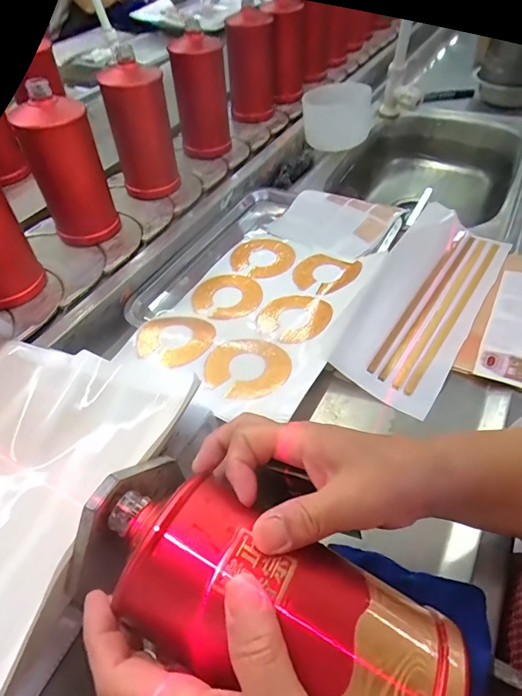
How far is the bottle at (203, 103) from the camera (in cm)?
71.4
